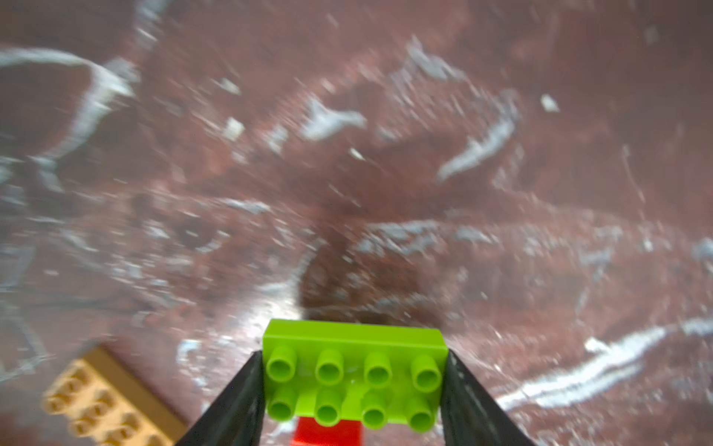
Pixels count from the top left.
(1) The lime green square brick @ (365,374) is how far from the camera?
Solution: Roughly 8.2 centimeters.
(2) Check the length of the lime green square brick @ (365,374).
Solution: About 5.9 centimeters, I think.
